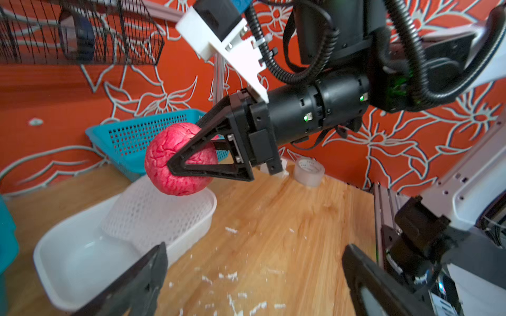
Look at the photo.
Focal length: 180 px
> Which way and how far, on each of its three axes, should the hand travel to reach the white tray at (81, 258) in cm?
left by 29, down by 19, forward by 13
